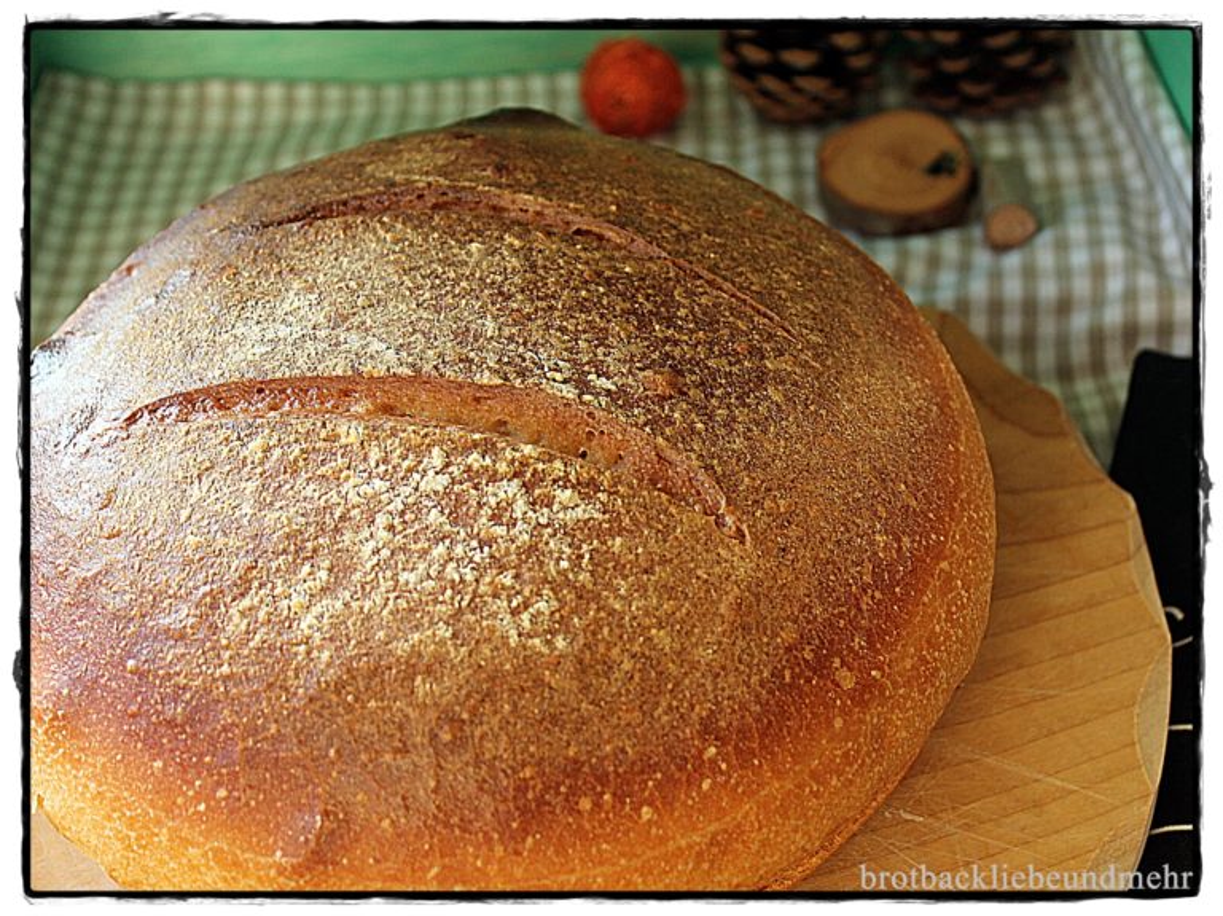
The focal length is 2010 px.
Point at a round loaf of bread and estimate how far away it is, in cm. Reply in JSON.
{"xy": [492, 526], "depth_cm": 51.4}
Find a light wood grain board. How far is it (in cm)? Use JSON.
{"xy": [1026, 679], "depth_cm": 57.6}
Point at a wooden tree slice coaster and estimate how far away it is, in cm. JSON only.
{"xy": [897, 174], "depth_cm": 73.2}
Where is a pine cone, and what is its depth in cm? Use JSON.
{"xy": [801, 69], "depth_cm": 74.1}
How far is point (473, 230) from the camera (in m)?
0.560
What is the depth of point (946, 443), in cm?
55.7
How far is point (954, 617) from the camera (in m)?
0.544
